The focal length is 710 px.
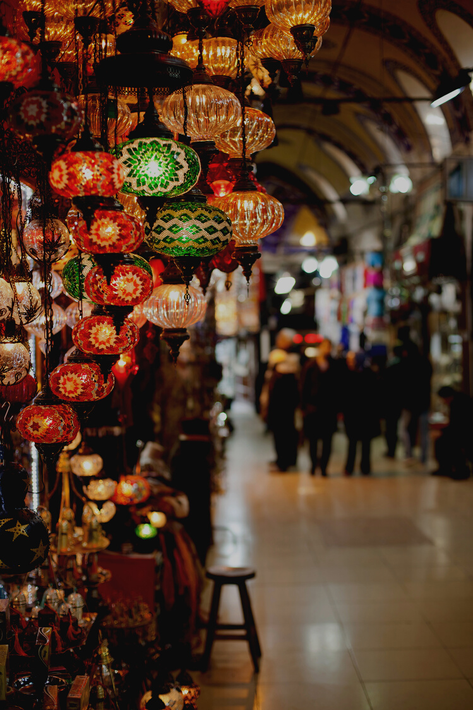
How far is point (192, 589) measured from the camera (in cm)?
399

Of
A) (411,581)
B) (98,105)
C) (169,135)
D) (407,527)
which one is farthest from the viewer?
(407,527)

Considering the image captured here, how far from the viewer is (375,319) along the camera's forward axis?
13109mm

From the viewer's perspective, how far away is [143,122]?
1.91 m

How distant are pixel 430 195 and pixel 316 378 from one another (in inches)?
157

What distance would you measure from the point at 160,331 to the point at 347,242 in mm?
13962

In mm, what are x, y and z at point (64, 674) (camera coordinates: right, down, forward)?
(-538, 995, 2229)

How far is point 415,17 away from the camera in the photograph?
7766 millimetres

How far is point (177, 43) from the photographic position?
2676 mm

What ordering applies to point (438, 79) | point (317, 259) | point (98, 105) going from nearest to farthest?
point (98, 105), point (438, 79), point (317, 259)

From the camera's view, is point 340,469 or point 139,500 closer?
point 139,500

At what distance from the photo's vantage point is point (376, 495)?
25.8ft

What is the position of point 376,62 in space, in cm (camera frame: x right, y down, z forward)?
(186, -388, 949)

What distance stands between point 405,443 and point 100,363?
8.43m

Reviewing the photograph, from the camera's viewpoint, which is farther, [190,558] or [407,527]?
[407,527]

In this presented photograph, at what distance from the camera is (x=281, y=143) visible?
15.5m

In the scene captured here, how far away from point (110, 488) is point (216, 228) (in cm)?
171

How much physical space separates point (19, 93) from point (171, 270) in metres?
0.77

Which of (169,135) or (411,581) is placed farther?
(411,581)

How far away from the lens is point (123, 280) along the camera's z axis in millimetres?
1950

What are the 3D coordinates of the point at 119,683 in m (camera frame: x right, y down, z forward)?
(-0.42, 1.19, 2.60)

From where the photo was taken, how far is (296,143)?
15.2 m

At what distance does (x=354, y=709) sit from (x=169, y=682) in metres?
1.14
